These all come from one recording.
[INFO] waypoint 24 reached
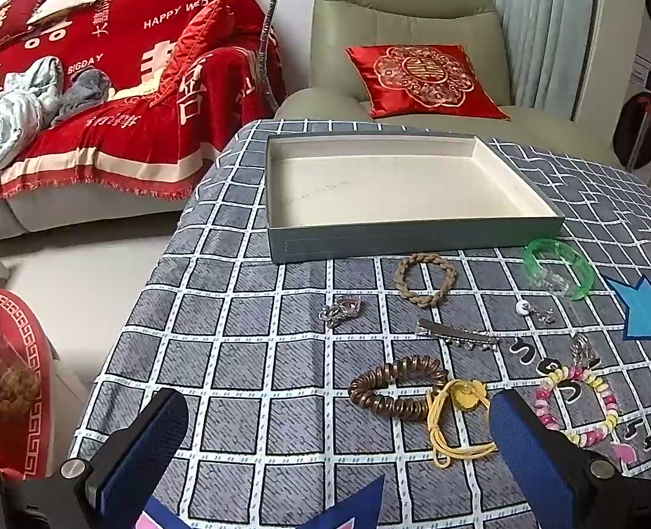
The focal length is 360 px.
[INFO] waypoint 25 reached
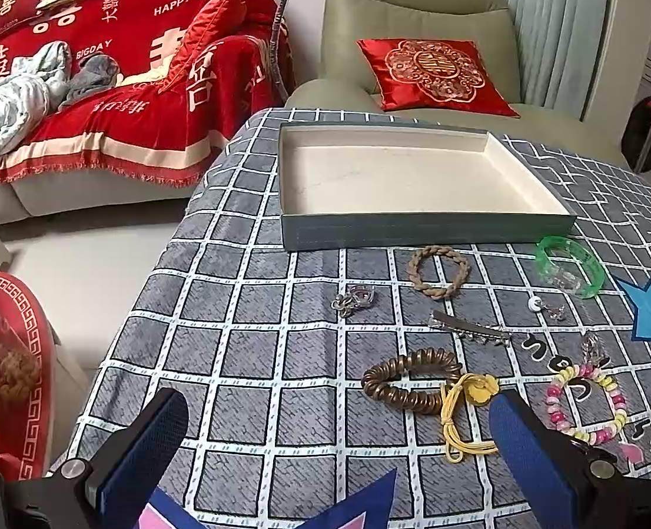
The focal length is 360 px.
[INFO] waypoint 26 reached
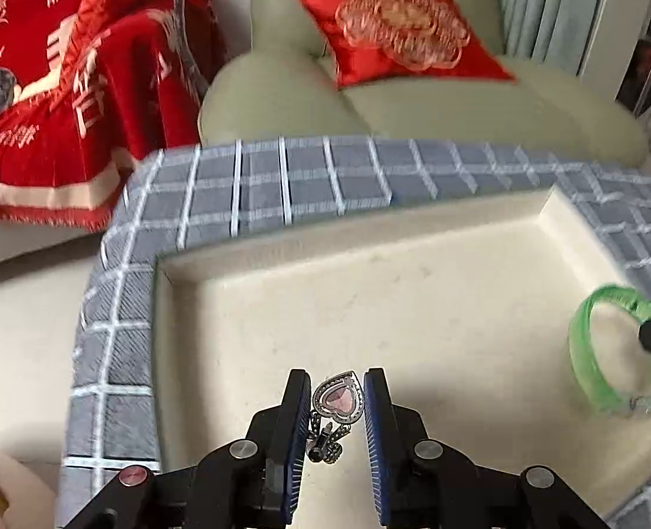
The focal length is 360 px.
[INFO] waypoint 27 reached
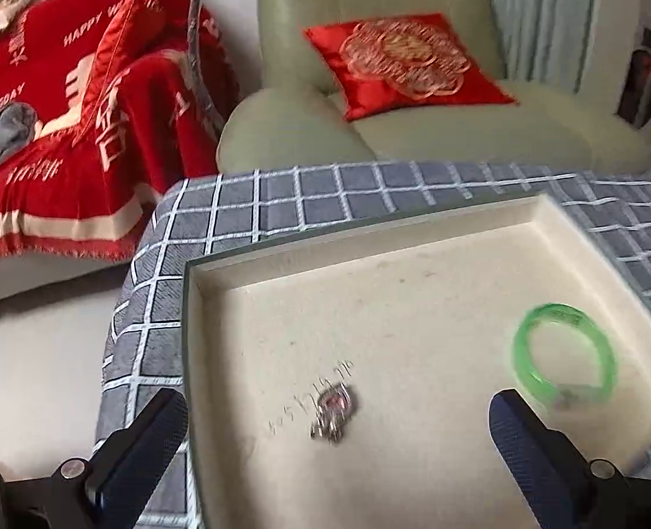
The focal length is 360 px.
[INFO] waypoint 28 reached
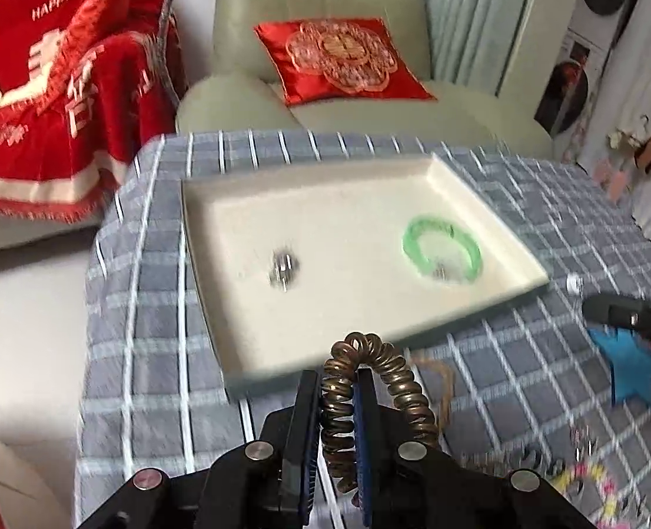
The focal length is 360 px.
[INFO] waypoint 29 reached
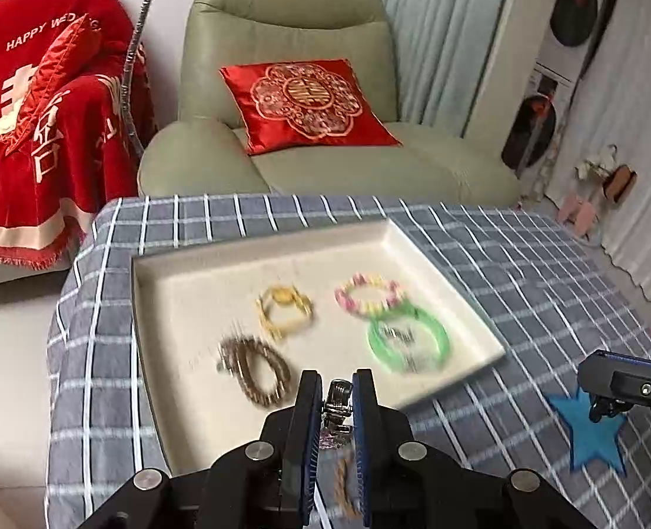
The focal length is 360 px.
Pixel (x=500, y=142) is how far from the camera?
1.351 m
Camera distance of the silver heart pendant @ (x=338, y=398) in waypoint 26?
0.121 m
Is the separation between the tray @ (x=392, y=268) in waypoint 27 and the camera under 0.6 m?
yes
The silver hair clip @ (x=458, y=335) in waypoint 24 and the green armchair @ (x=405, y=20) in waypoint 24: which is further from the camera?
the green armchair
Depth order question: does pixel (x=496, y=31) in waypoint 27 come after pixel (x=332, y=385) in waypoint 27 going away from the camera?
yes
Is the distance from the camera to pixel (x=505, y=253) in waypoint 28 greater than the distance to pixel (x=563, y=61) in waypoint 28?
no
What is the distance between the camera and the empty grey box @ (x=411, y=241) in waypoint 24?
0.301 m
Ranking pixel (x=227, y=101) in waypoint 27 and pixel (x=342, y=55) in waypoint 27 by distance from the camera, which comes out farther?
pixel (x=227, y=101) in waypoint 27
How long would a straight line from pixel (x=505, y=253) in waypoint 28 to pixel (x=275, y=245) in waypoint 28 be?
0.227 m
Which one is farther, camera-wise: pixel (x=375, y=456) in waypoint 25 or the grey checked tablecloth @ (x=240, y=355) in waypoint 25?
the grey checked tablecloth @ (x=240, y=355) in waypoint 25
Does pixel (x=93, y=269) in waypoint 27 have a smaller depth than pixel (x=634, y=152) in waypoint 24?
yes
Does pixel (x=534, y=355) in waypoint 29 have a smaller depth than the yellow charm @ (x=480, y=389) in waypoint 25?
no
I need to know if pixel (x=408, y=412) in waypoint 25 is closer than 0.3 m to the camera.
yes
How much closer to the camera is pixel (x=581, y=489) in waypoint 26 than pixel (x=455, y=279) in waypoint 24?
0.156 m
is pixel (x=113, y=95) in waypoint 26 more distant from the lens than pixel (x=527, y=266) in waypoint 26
yes
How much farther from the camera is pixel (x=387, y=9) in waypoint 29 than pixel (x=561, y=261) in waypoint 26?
1.022 m
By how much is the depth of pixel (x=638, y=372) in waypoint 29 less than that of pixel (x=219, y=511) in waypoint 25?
0.032 m
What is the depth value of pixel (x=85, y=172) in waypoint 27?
0.666 m
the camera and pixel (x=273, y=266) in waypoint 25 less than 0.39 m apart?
yes
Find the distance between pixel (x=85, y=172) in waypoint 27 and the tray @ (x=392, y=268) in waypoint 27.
0.746 m
